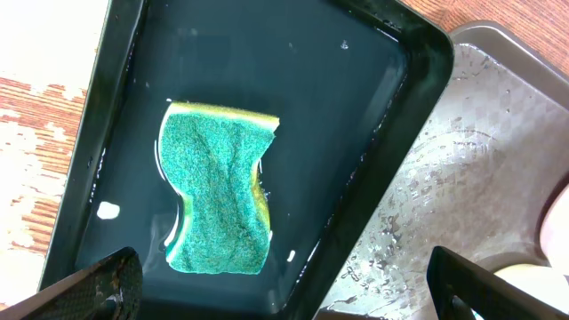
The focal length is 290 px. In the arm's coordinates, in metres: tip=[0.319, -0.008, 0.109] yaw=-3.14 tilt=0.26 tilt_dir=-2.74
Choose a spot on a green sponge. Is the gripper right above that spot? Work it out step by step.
Green sponge: pixel (216, 138)
Spot straight below the gripper: (248, 165)
Error right in the image ≈ -0.018 m
Error up in the image ≈ 0.019 m
Image right, in the arm's axes = (cos(yaw), sin(yaw)) = (cos(-3.14), sin(-3.14)) = (-1.000, -0.002)
Image up, in the arm's axes = (-sin(yaw), cos(yaw)) = (0.002, -1.000)
Move = error right × image right + error up × image up = -0.018 × (-1.000, -0.002) + 0.019 × (0.002, -1.000) = (0.018, -0.019) m
Target = tip + move = (0.319, -0.008) + (0.018, -0.019) = (0.337, -0.027) m
Length of the move = √(0.018² + (-0.019)²) = 0.026 m
Lined up (within 0.02 m)? 0.026 ≥ 0.02, so no
